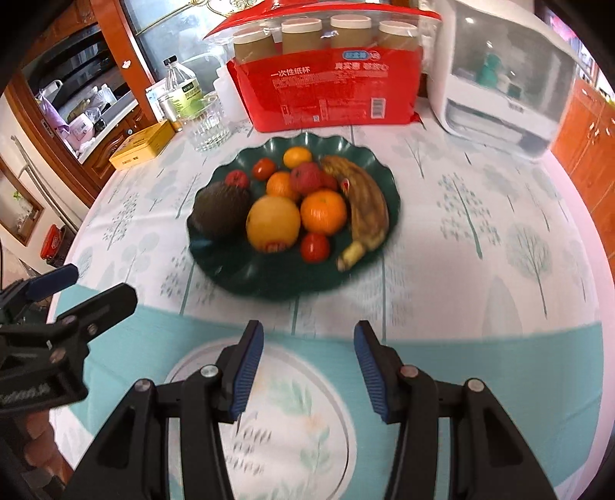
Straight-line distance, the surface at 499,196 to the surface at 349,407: 322 millimetres.
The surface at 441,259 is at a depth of 213 millimetres.
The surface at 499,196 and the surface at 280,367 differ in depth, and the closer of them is the surface at 280,367.
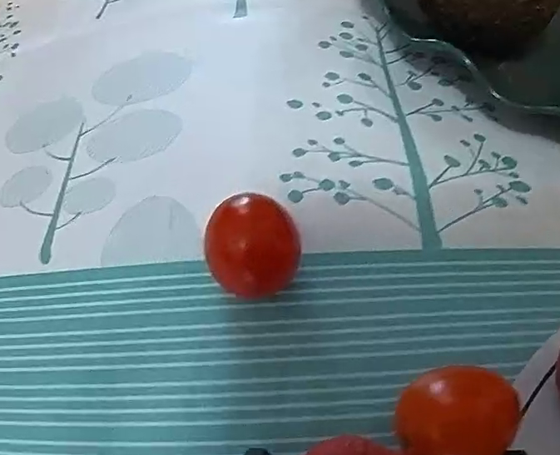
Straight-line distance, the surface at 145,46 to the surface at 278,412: 175 millimetres.
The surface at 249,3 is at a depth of 236 millimetres.
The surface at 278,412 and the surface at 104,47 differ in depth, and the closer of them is the surface at 278,412.
